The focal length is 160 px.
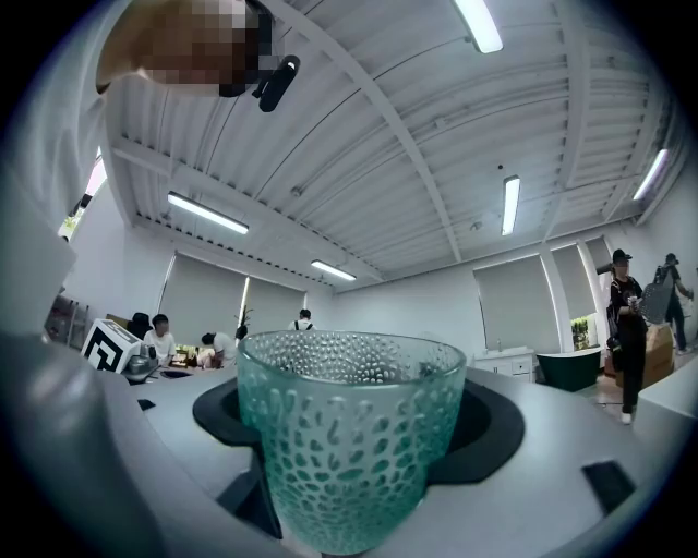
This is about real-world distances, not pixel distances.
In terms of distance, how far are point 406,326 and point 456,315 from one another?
114.1 cm

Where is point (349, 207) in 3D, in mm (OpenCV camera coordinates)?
(-13, -996, 2119)

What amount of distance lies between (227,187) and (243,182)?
0.235 metres

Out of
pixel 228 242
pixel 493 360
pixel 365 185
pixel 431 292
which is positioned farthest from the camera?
pixel 431 292

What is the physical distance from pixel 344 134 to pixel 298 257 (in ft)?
8.686

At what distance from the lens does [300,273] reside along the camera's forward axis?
4.291m

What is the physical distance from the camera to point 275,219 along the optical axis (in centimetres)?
213.9

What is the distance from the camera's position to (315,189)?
5.939 feet

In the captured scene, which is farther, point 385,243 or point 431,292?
point 431,292

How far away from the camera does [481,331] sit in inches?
101.60

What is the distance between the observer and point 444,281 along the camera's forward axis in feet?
11.007

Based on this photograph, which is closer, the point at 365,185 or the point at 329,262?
the point at 365,185

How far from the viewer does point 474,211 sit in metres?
1.995

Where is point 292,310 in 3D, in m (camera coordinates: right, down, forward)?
(-1.570, 0.800, 4.292)

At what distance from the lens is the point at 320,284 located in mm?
4973

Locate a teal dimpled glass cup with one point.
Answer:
[349, 435]

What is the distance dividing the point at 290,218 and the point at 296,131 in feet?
4.254

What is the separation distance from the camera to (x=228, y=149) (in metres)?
1.190
